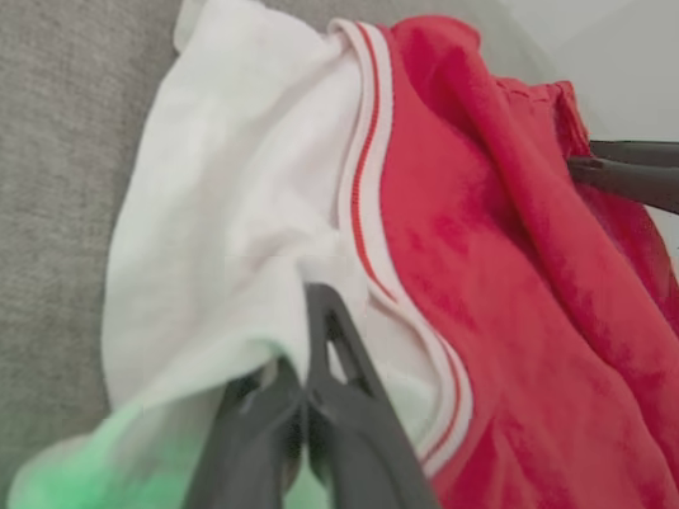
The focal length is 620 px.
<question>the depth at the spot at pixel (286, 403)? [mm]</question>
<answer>Around 77 mm.</answer>
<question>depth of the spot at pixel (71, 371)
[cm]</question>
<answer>Around 10.1 cm.</answer>
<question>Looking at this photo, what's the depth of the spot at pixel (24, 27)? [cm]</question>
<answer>Around 10.9 cm.</answer>
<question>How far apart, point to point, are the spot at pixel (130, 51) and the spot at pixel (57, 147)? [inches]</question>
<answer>Around 1.2 in.</answer>
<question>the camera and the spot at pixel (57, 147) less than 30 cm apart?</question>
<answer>Yes.</answer>
